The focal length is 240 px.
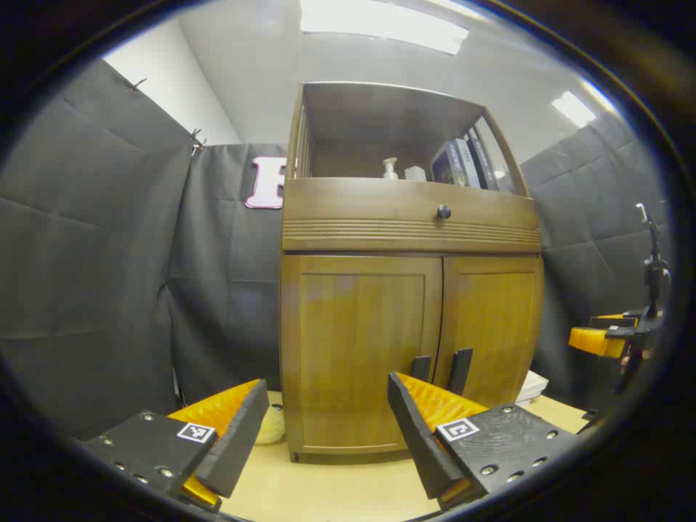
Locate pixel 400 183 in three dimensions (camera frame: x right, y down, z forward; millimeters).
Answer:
(110, -178, 439)

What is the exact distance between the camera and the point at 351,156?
2.902ft

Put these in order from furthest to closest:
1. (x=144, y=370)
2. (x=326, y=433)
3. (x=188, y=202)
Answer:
(x=188, y=202) > (x=144, y=370) > (x=326, y=433)

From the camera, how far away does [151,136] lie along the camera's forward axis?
1.936 ft

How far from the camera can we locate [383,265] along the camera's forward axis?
0.407m

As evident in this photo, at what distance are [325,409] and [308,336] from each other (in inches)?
7.31

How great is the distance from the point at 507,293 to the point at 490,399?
0.306 m

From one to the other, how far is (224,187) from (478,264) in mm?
940

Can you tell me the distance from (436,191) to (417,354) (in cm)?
37.2

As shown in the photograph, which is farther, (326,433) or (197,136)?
(197,136)

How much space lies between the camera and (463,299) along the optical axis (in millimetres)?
408

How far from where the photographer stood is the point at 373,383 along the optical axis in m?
0.382

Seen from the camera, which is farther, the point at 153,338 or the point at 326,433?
the point at 153,338

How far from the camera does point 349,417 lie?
0.370m

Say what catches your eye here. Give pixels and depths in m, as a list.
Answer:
- shoe cabinet [409,291]: 0.406 m

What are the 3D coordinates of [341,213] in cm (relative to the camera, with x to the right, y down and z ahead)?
(-1.0, -9.9, 41.6)

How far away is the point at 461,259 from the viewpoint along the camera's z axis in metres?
0.421

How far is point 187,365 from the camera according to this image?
0.675 metres
